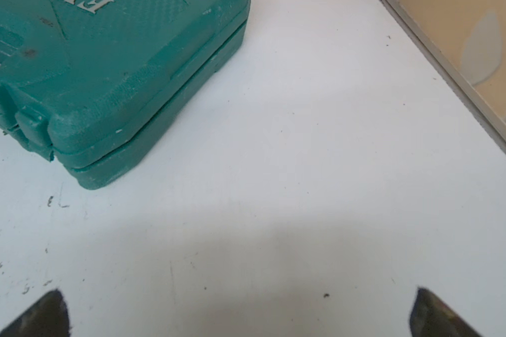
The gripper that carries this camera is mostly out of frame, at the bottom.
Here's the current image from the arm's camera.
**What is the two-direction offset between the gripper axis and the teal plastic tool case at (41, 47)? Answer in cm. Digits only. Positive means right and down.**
(-11.1, -4.0)

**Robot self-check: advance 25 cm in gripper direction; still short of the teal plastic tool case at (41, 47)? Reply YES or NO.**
NO

